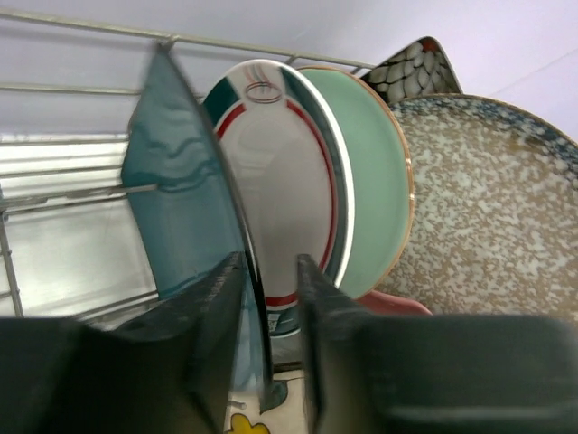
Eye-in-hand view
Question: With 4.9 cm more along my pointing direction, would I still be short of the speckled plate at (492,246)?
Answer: yes

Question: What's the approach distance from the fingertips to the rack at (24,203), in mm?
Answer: 99

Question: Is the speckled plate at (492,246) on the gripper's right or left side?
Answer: right

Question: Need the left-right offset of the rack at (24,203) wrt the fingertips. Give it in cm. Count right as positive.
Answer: -19.5

